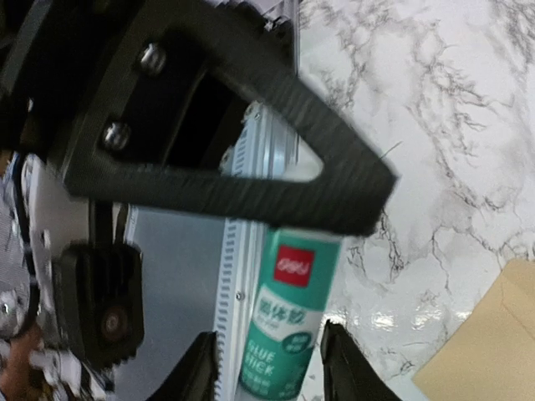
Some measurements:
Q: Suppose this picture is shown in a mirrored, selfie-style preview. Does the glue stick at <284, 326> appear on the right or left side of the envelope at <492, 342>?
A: Right
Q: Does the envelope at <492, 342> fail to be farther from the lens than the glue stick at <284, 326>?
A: No
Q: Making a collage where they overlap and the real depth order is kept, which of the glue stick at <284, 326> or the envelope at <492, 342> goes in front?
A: The glue stick
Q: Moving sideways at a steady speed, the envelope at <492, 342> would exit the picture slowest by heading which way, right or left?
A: Left
